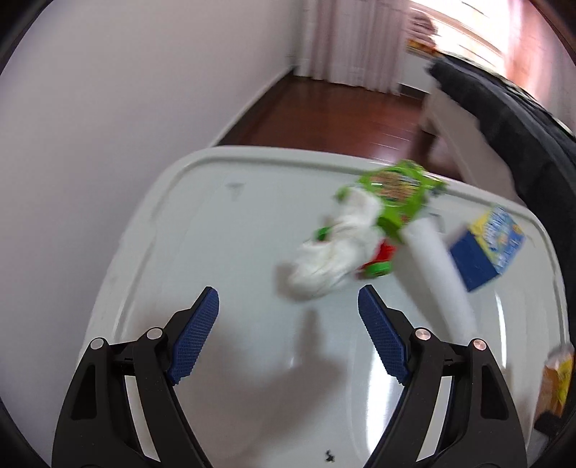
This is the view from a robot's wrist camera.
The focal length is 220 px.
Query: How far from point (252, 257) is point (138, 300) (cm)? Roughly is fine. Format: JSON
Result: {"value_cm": 11}
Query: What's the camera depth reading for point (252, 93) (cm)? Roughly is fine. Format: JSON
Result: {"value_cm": 92}
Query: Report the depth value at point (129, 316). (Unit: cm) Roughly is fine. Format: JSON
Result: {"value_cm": 14}
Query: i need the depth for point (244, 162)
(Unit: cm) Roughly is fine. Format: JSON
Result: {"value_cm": 25}
